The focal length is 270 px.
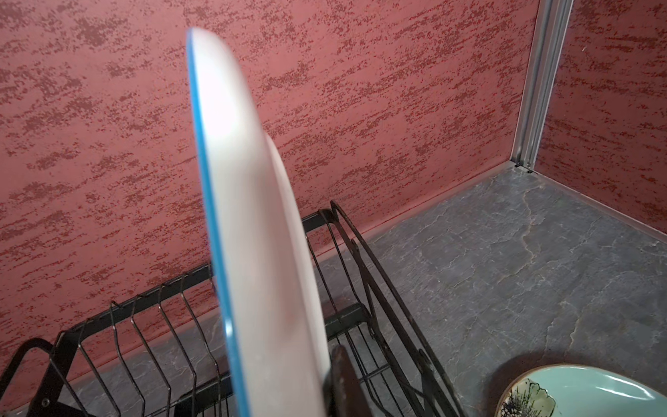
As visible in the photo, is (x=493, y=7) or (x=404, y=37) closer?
(x=404, y=37)

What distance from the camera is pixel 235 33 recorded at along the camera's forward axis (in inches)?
12.53

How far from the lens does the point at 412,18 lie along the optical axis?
0.40 meters

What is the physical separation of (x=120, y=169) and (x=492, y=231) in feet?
1.95

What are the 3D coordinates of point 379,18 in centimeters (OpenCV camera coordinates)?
(6.3, -24.5, 37.9)

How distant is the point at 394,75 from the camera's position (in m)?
0.43

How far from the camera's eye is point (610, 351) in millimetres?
348

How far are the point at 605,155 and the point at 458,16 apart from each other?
35.4 cm

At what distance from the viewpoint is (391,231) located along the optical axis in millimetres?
560

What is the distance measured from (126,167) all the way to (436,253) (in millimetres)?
502

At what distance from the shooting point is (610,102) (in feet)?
1.56

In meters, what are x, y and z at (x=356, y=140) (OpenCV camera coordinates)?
(0.037, -0.108, 0.464)

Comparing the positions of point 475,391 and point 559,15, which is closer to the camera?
point 475,391

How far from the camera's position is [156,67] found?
303mm

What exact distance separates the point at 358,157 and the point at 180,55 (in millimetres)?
299

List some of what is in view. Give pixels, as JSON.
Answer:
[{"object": "blue-rimmed plate", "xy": [265, 260]}]

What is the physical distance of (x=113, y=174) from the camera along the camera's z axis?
1.123 ft
